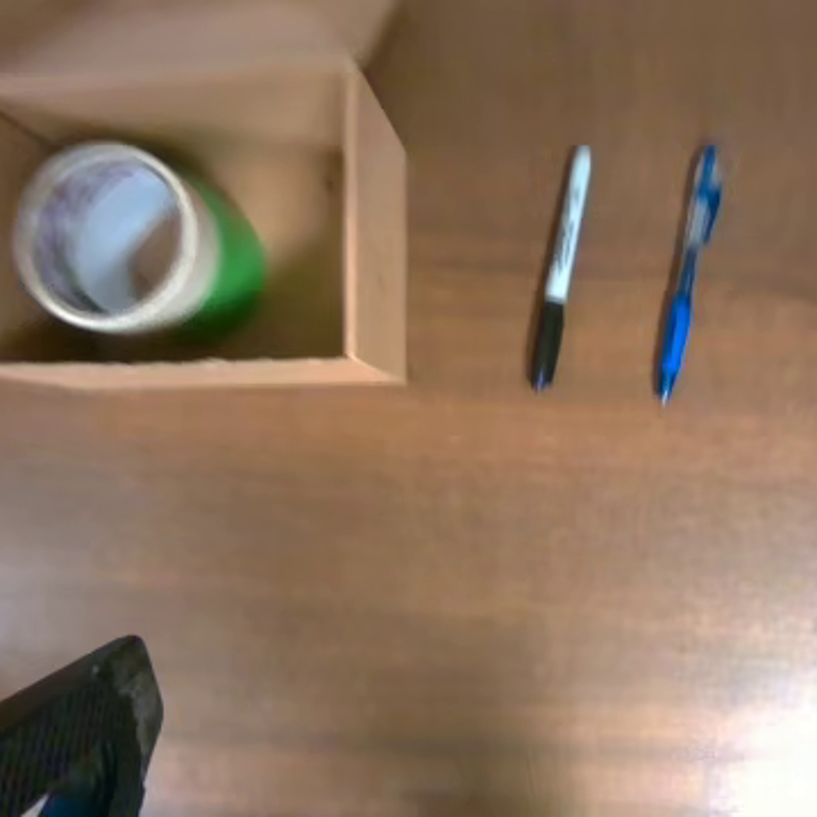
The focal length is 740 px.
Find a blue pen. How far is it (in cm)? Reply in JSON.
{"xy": [684, 268], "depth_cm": 40.5}
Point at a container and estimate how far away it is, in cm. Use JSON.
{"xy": [368, 250], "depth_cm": 34.2}
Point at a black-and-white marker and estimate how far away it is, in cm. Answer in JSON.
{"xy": [561, 259], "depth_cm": 40.6}
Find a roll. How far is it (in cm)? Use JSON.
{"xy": [116, 228], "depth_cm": 40.9}
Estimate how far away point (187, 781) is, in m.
0.41
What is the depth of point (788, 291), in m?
0.40
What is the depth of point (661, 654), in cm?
39.8
